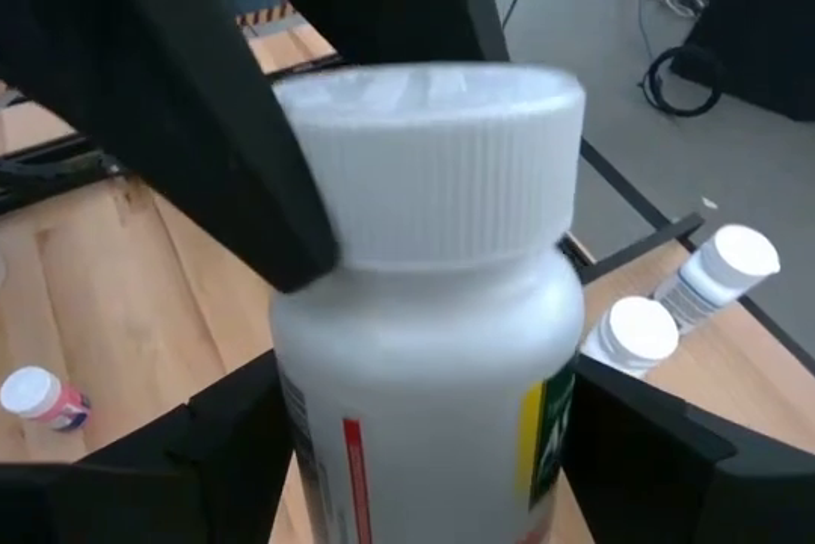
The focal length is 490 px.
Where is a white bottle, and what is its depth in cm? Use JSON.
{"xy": [427, 339], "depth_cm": 6.8}
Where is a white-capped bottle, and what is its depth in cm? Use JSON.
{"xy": [631, 339], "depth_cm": 27.3}
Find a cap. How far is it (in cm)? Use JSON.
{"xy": [439, 141], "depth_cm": 5.7}
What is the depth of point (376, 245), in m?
0.06
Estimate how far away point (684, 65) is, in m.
2.05
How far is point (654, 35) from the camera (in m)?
2.29
